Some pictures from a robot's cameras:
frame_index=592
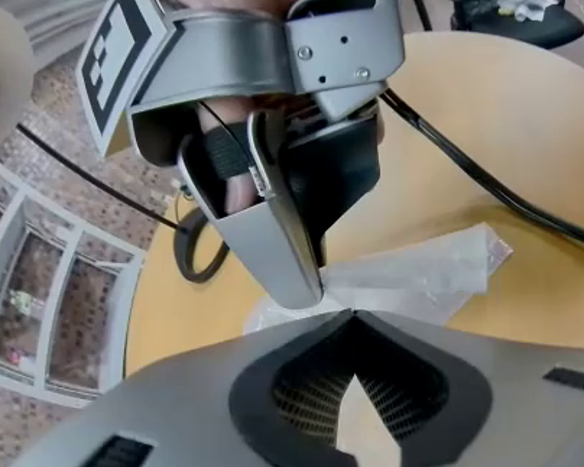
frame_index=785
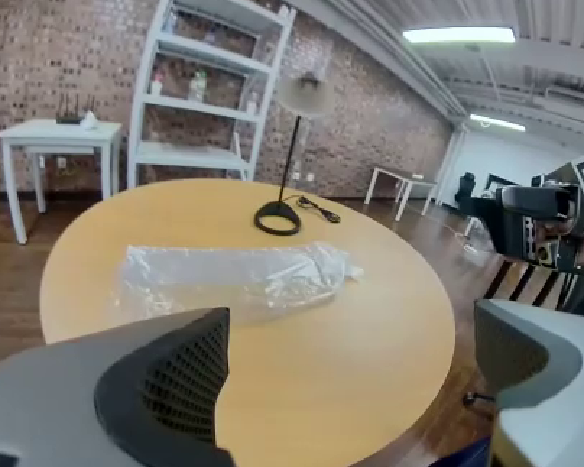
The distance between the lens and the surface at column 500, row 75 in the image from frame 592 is 13 cm.
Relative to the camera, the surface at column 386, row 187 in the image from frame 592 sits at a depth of 19 cm.
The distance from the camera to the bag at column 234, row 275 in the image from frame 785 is 46 cm.
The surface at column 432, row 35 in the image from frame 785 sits 127 cm from the camera.
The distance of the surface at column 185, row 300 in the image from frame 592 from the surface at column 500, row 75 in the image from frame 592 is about 54 cm.
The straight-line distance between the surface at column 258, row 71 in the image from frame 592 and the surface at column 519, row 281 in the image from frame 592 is 19 cm.
